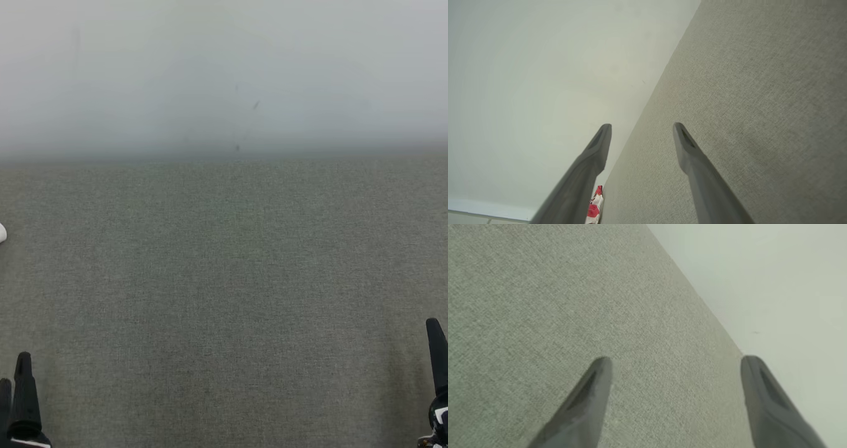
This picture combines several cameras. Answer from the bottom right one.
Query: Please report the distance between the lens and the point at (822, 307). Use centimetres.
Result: 61 cm
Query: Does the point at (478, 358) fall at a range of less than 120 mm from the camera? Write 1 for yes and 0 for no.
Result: 0
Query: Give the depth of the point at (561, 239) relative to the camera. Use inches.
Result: 10 in
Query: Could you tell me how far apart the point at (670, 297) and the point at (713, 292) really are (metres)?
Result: 0.30 m
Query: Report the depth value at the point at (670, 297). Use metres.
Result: 0.37 m
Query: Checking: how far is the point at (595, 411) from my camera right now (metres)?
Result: 0.09 m
